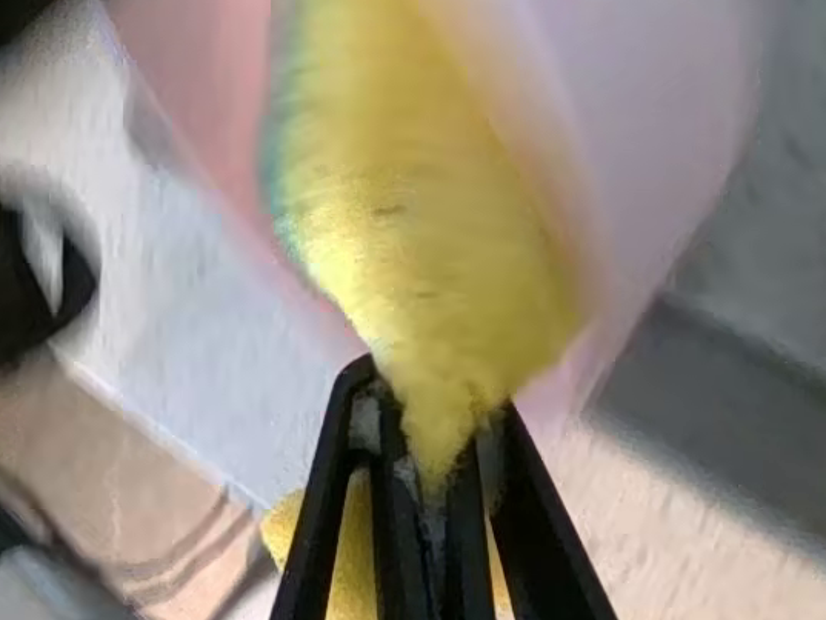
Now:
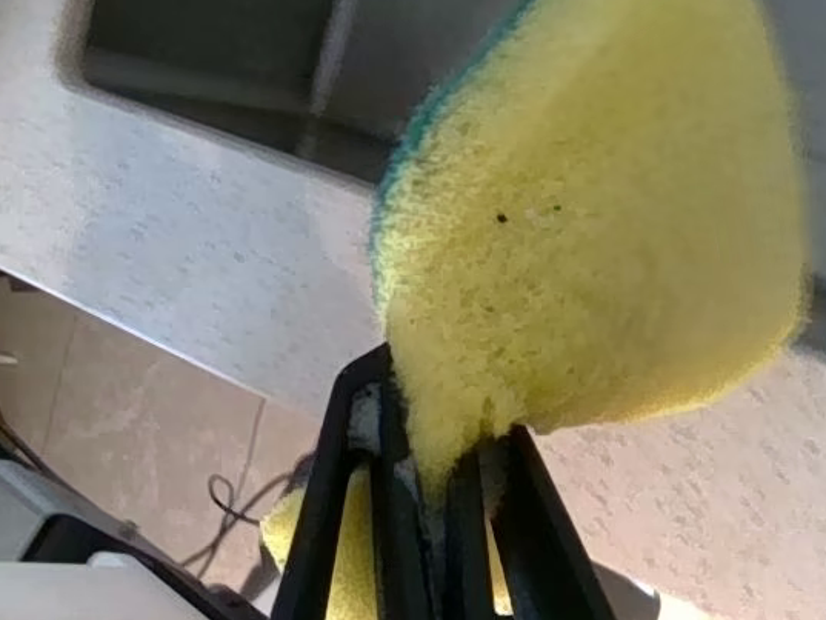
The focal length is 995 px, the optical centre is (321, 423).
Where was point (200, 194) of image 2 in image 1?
[296, 324]
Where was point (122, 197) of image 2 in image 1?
[197, 303]
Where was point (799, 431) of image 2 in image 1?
out of view
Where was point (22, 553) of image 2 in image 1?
out of view
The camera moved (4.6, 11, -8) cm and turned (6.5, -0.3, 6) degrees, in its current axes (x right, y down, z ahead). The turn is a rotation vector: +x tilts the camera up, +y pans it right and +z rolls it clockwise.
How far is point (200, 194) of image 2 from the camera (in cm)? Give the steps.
In image 1: (296, 324)
Lens distortion: small
Without the rotation = (296, 324) rotated by (-6.5, 0.3, -6) degrees = (297, 440)
Disparity in y = 440 − 194 = 246 px
Pixels from centre = 440 − 423 = 17 px
Depth = (focal length × move down − pixels from centre × move ahead) ÷ disparity = (995 × 11 − 17 × (-8)) ÷ 246 = (10945 − (-136)) ÷ 246 = 11081 ÷ 246 = 45.0 cm
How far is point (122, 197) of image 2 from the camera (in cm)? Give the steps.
In image 1: (197, 303)
Lens distortion: small
Without the rotation = (197, 303) rotated by (-6.5, 0.3, -6) degrees = (197, 430)
Disparity in y = 430 − 197 = 233 px
Pixels from centre = 430 − 423 = 7 px
Depth = (focal length × move down − pixels from centre × move ahead) ÷ disparity = (995 × 11 − 7 × (-8)) ÷ 233 = (10945 − (-56)) ÷ 233 = 11001 ÷ 233 = 47.2 cm
